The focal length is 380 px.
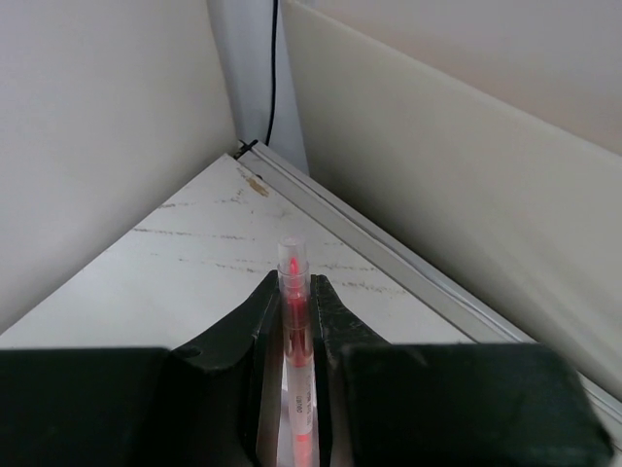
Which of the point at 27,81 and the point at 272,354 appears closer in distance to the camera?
the point at 272,354

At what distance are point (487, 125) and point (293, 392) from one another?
0.750 feet

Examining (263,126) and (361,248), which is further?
(263,126)

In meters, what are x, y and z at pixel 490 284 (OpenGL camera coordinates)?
(0.181, -0.047, -0.387)

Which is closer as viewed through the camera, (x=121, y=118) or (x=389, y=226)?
(x=121, y=118)

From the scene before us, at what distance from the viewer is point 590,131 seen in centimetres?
22.6

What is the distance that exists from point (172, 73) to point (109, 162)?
0.314ft

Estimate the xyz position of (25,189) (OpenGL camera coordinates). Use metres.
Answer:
(-0.216, 0.037, -0.282)

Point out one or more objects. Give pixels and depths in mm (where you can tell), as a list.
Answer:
- red pen (293, 255): 128 mm
- black cable (273, 78)
- metal rail (388, 253): 403 mm

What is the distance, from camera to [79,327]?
1.084 ft

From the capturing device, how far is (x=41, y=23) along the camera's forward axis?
0.23m

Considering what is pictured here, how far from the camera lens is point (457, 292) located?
1.285ft

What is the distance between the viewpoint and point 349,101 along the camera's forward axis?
0.38 meters

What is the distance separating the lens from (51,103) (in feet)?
0.86

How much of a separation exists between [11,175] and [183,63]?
0.533 feet

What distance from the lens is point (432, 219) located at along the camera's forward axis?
390 millimetres

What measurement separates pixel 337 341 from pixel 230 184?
0.35 m

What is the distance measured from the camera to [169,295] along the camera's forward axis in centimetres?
35.0
